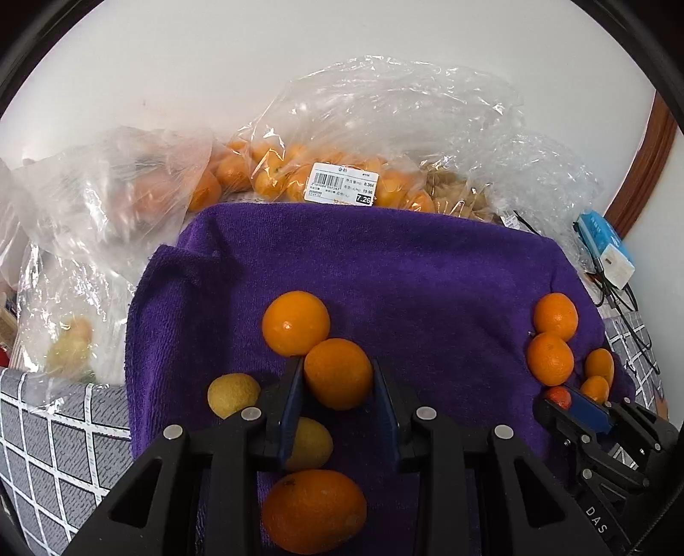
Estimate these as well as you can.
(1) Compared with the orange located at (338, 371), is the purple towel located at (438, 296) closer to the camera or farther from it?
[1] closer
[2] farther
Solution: 2
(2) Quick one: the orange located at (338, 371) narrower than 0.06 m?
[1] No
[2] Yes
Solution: 2
